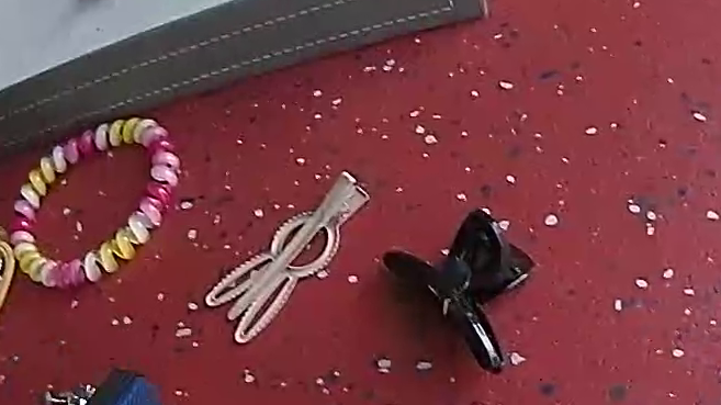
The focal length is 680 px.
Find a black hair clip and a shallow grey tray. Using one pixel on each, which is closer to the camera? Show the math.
Black hair clip: pixel (482, 265), depth ≈ 15.9 cm
Shallow grey tray: pixel (0, 56), depth ≈ 27.3 cm
Compare the depths: 15.9 < 27.3
Closer: black hair clip
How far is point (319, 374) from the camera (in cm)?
16.9
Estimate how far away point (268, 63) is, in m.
0.224
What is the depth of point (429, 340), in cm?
16.9
